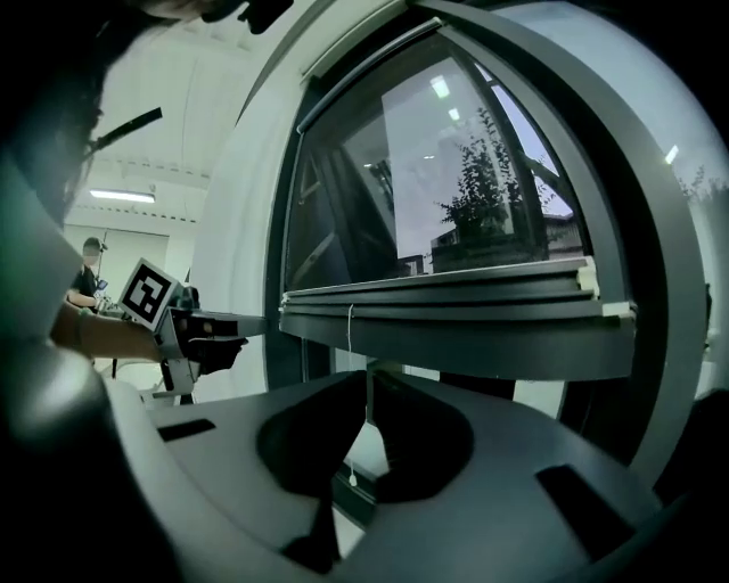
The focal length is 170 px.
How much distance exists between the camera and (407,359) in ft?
0.75

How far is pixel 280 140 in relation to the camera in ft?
1.89

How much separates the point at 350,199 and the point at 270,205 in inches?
15.37

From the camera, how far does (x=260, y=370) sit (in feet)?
1.60

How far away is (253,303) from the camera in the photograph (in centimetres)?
50.1

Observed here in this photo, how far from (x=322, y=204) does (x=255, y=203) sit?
0.979 ft

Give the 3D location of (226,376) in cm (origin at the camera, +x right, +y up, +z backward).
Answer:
(-42.9, -27.4, -40.4)

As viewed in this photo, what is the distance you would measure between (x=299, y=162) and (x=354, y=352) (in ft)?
2.33

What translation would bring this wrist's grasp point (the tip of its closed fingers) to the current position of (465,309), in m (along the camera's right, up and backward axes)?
(0.119, 0.028, -0.071)

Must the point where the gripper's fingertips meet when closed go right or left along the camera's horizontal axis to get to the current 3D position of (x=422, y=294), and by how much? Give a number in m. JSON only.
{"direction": "right", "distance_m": 0.079}

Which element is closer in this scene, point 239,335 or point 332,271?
point 239,335

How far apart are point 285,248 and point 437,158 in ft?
1.62

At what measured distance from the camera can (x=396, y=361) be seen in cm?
23.7

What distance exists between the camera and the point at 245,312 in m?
0.48

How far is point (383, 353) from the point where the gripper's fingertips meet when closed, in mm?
159

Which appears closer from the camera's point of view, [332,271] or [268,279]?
[332,271]

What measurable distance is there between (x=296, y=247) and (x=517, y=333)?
1.781ft

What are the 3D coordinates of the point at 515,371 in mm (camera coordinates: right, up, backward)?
(158, -90, -137)

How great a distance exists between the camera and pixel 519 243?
153 millimetres

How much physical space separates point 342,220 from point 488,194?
0.29m

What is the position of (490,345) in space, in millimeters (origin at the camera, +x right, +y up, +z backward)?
(136, -65, -160)

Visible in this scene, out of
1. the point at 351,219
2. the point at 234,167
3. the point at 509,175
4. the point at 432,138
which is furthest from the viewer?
the point at 234,167

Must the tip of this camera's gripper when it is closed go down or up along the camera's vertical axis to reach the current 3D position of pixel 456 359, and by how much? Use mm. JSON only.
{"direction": "down", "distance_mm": 34}

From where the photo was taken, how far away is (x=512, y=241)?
16.0 cm

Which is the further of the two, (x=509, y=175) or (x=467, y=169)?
(x=467, y=169)

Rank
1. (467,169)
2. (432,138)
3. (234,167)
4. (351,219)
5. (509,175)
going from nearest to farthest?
(509,175) < (467,169) < (432,138) < (351,219) < (234,167)

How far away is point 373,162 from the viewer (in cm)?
32.0
